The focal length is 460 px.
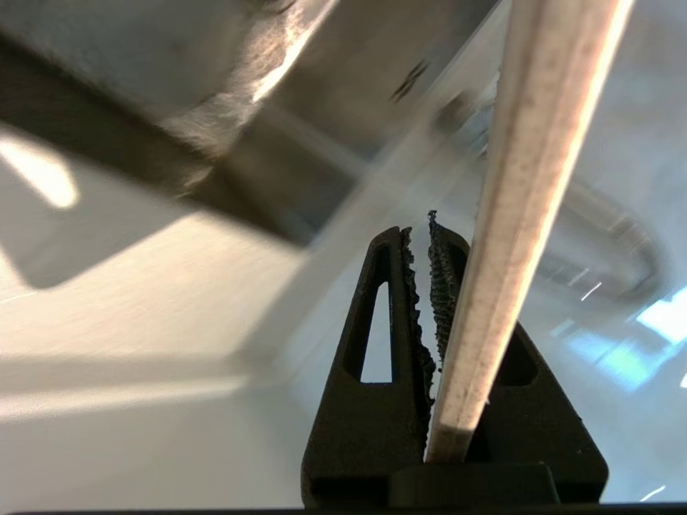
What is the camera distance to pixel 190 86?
0.556 m

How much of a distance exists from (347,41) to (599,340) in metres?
0.492

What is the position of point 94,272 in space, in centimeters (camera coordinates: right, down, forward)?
(-17.7, 1.0, 33.9)

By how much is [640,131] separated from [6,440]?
0.692m

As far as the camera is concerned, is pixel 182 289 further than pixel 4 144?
Yes

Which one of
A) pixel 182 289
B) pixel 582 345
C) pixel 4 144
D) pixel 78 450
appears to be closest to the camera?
pixel 4 144

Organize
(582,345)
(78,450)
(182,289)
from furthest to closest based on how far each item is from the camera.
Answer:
(582,345) > (182,289) > (78,450)

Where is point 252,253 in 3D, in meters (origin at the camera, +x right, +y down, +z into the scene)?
(-0.092, -0.004, 0.472)

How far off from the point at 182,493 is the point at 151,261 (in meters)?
0.179

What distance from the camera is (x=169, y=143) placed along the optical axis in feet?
1.867

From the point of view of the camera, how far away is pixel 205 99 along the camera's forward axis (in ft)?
1.903

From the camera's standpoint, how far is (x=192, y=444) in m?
0.410

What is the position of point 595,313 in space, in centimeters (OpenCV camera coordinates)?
(30.2, 6.8, 53.5)

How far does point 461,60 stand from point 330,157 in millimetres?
199

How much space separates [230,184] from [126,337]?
285 mm

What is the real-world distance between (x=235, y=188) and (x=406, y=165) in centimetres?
22.8

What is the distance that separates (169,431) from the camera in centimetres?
40.4

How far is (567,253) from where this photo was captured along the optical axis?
554mm

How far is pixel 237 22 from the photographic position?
55.0 cm

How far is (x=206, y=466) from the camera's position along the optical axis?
0.399m

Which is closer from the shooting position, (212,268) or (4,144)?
(4,144)

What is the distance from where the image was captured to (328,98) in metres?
0.604

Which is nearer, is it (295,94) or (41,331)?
(41,331)
